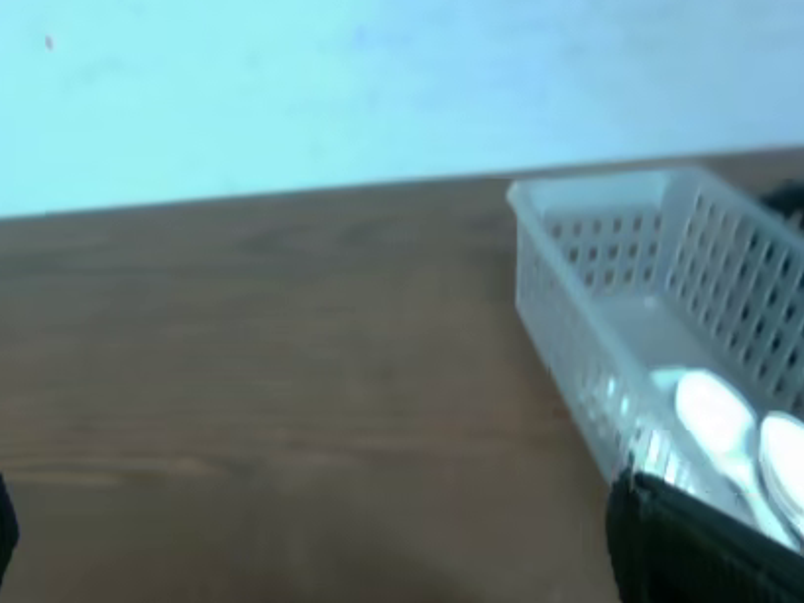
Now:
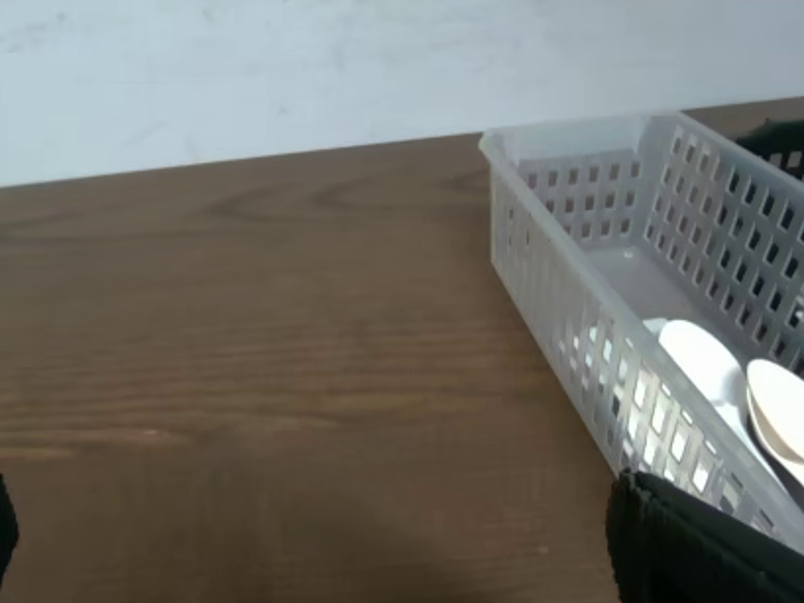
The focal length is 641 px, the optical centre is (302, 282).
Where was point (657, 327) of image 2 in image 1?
[673, 379]
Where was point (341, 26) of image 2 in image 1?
[375, 72]
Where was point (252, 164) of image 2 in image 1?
[285, 199]
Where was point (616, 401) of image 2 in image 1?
[631, 455]
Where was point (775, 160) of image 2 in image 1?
[797, 217]
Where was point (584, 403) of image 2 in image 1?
[602, 453]
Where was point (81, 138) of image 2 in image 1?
[124, 171]
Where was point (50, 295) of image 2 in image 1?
[93, 324]
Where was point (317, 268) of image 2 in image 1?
[347, 306]
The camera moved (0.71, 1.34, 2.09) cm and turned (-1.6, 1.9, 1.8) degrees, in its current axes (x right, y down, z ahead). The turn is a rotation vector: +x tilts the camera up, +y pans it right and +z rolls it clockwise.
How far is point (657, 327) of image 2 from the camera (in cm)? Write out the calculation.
Match in image 1: (673, 379)
Lens distortion: small
Corrected for the turn = (673, 379) rotated by (1.6, -1.9, -1.8) degrees = (646, 348)
Parallax in y = 348 - 327 = 21 px
Pixels from centre = 348 - 282 = 66 px
Depth = (focal length * move down - pixels from centre * move ahead) / parallax = (641 * 1.34 - 66 * 2.09) / 21 = (858.94 - 137.94) / 21 = 721 / 21 = 34.3 cm
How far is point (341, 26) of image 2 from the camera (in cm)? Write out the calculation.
Match in image 1: (375, 72)
Lens distortion: small
Corrected for the turn = (375, 72) rotated by (1.6, -1.9, -1.8) degrees = (347, 51)
Parallax in y = 51 - 26 = 25 px
Pixels from centre = 51 - 282 = -231 px
Depth = (focal length * move down - pixels from centre * move ahead) / parallax = (641 * 1.34 - (-231) * 2.09) / 25 = (858.94 - (-482.79)) / 25 = 1341.73 / 25 = 53.7 cm
